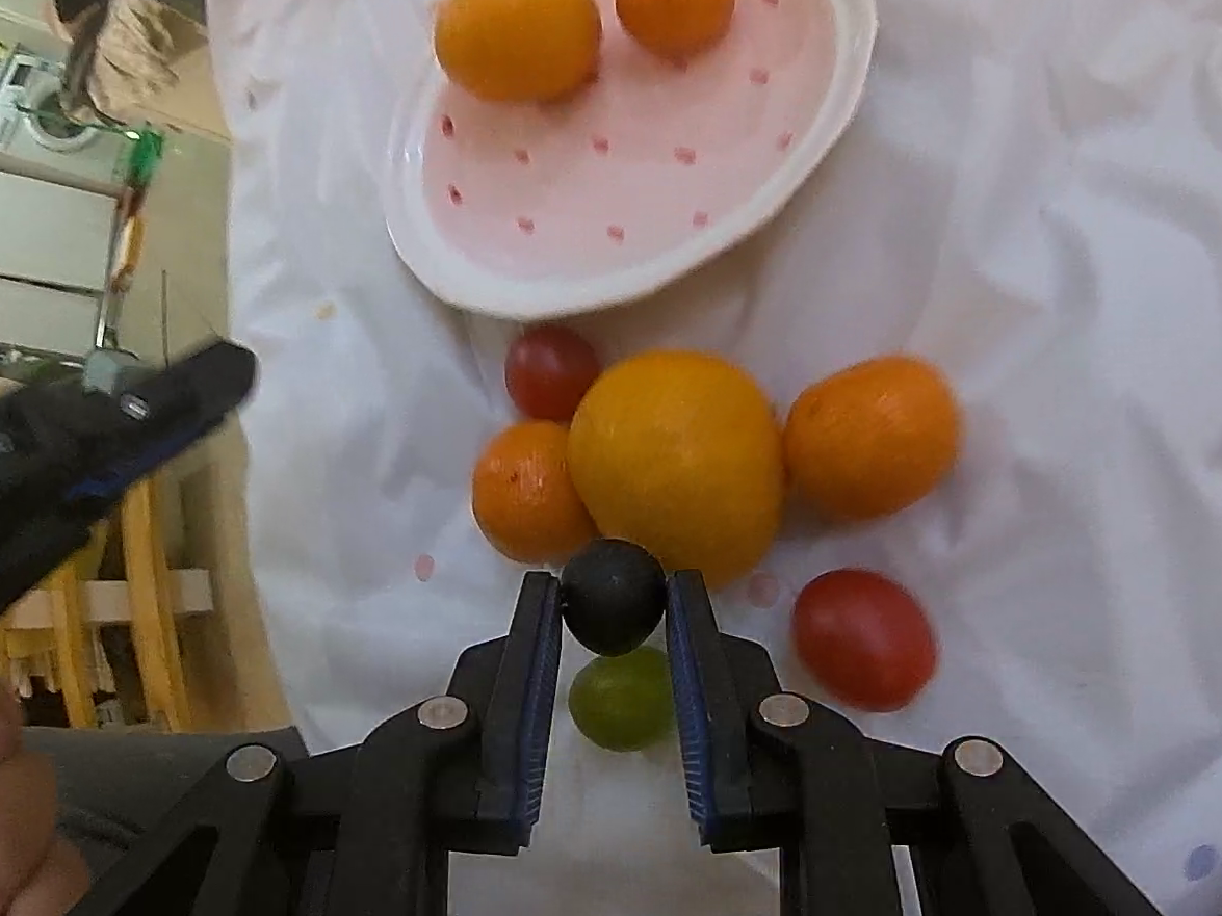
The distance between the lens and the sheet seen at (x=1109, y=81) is 0.130 metres.
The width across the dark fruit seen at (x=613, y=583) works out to 0.022 metres.
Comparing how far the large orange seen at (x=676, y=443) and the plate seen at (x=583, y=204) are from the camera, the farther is the plate.
